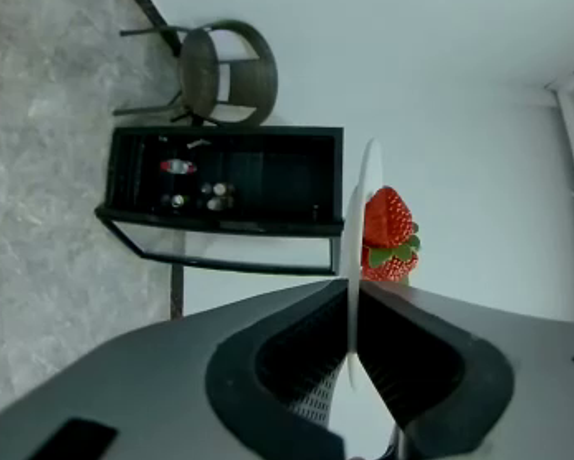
The surface at [278, 76] lies at roughly 1375mm from the camera.
The z-distance from the camera to the surface at [287, 118] is 1422mm.
The surface at [330, 227] has a depth from the camera of 836mm.
